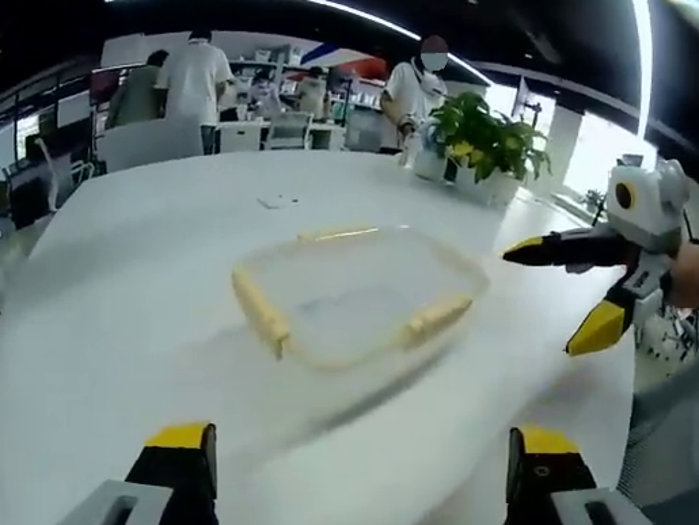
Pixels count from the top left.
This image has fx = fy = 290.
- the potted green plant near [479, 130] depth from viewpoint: 694 millimetres
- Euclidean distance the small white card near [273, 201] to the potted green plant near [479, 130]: 596 millimetres
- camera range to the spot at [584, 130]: 3725 millimetres
